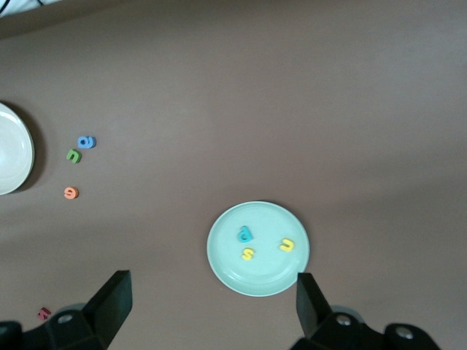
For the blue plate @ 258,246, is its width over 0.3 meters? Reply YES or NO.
NO
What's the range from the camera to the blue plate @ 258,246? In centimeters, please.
It's roughly 57.4 centimeters from the lens.
